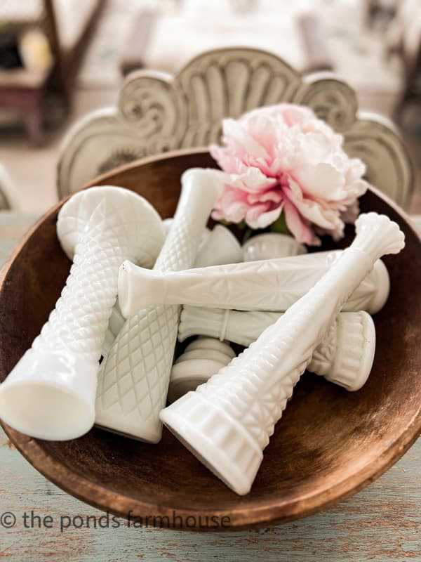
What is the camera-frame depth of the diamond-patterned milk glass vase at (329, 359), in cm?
43.2
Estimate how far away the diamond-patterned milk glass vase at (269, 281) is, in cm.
43.1
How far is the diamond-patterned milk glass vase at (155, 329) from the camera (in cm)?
38.9
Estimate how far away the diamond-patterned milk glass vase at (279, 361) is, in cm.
35.9
